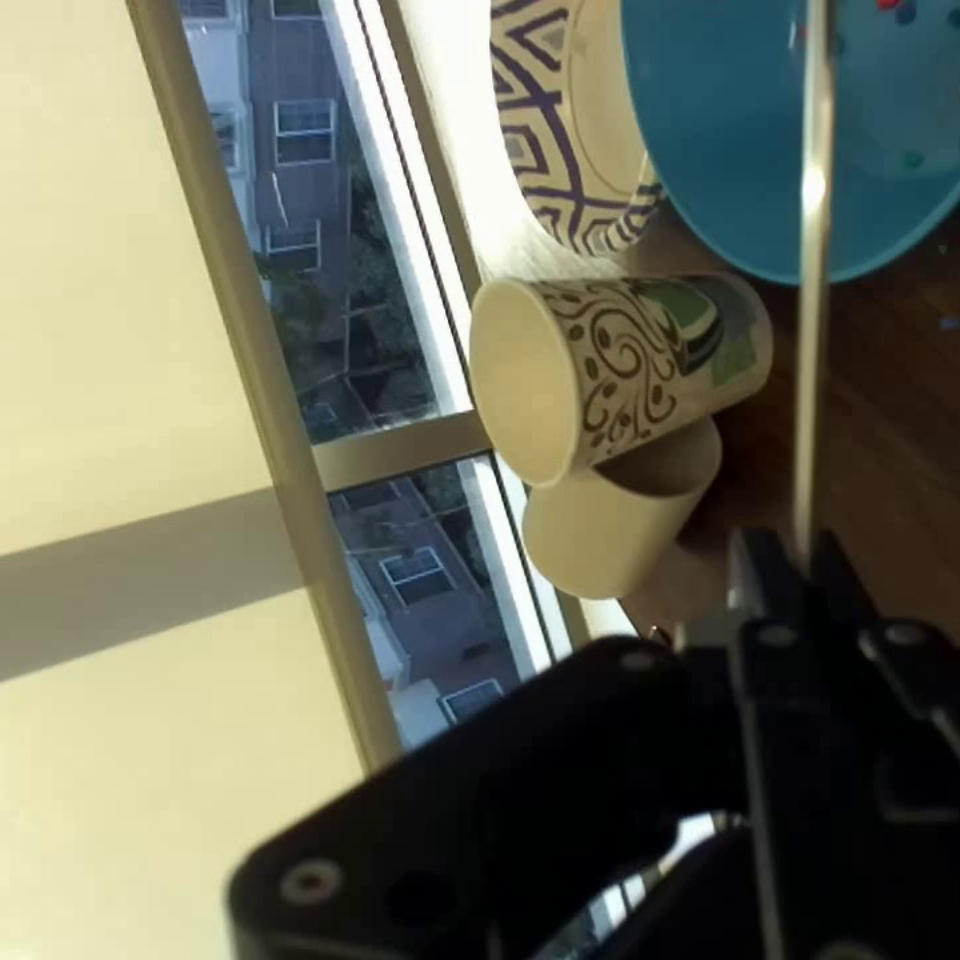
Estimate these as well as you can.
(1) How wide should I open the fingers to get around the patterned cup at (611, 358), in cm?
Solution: 6.9 cm.
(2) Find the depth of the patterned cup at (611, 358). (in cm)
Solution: 37.1 cm.
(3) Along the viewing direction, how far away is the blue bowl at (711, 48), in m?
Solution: 0.355 m.
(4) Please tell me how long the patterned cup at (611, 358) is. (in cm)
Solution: 12.7 cm.
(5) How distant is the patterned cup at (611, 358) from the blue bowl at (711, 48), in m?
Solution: 0.117 m.
